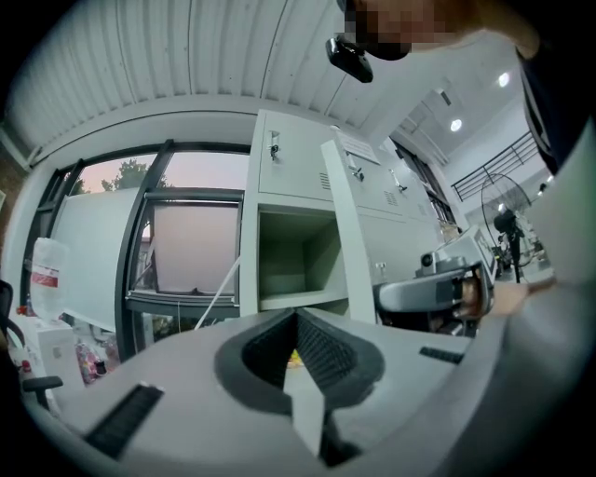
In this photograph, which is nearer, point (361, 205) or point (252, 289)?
point (252, 289)

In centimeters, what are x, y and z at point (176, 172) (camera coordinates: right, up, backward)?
(-117.9, 64.3, -104.7)

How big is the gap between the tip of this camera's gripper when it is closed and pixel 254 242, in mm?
191

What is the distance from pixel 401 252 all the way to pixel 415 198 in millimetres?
416

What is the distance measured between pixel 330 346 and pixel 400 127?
5.48 metres

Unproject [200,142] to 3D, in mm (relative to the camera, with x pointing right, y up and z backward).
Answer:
(-1014, 1015, -1132)

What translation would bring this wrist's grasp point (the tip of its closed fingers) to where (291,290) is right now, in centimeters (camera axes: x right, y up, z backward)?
(-3.5, -20.4, -56.4)

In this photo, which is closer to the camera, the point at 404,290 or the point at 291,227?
the point at 404,290

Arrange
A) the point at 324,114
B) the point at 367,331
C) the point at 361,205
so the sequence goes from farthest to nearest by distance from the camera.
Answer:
the point at 324,114
the point at 361,205
the point at 367,331

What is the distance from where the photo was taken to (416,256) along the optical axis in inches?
17.12

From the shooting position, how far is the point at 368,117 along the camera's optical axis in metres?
1.26

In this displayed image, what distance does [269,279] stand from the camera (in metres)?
0.65

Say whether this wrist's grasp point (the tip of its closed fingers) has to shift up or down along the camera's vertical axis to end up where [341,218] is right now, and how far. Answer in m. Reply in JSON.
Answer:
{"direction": "up", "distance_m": 0.073}

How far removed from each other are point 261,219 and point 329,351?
0.36 meters

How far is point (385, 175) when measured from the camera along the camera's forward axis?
544mm

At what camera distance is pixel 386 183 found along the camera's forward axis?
1.707 ft

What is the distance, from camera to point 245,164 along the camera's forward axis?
4.288 feet

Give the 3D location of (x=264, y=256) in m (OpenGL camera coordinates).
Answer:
(-0.164, -0.089, -0.677)

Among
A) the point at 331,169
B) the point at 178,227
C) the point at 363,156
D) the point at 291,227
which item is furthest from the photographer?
the point at 178,227

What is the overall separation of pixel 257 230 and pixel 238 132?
1.43 metres

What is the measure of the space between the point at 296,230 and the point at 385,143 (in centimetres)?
260.1

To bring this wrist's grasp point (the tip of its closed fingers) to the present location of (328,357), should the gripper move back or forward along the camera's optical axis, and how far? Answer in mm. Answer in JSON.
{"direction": "back", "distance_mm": 45}

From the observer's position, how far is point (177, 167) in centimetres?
106.3

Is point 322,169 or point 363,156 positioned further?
point 363,156

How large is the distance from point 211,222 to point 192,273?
43.1cm

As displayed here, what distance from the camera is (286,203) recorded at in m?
0.33

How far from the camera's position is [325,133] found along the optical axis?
0.51 meters
